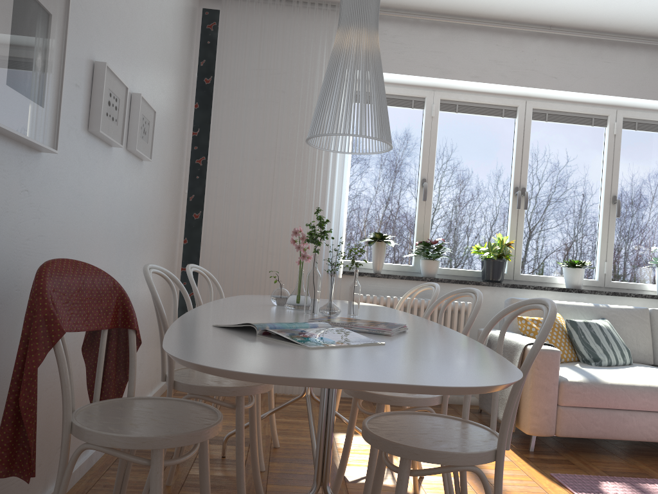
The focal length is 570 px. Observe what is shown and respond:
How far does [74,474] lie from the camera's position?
2.30 metres

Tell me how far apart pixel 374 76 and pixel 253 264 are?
2.50m

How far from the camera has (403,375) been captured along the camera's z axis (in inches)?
41.8

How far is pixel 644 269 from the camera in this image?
4.69 meters

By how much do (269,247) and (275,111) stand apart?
0.99m

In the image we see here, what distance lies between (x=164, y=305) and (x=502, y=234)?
268cm

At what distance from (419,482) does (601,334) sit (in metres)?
1.81

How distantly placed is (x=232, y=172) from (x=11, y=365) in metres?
2.59

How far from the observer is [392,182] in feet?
14.9

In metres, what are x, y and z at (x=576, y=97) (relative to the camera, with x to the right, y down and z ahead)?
(1.96, -1.26, 4.52)

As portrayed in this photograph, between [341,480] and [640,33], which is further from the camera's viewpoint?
[640,33]

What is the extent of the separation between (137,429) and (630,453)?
304cm

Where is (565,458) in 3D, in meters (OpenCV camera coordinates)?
(1.31, 1.12, 3.17)

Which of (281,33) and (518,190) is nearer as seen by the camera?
(281,33)

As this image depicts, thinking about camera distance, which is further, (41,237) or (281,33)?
(281,33)

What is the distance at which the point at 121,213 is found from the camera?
8.88 feet

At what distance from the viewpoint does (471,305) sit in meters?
4.10

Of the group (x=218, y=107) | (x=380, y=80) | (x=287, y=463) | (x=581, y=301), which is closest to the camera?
(x=380, y=80)

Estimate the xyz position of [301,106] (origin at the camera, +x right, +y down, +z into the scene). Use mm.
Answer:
(-199, -1097, 4158)

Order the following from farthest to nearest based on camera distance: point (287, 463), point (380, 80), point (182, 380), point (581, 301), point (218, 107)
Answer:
point (581, 301), point (218, 107), point (287, 463), point (182, 380), point (380, 80)

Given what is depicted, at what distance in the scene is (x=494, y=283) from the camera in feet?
14.1

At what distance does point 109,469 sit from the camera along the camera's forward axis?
2.50 meters

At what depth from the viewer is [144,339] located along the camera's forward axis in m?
3.35
